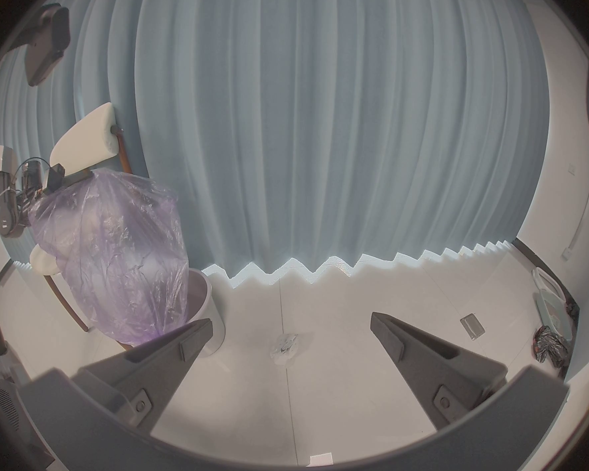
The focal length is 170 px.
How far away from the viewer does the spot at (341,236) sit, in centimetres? 75 centimetres
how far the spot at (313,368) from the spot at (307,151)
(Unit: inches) 27 inches
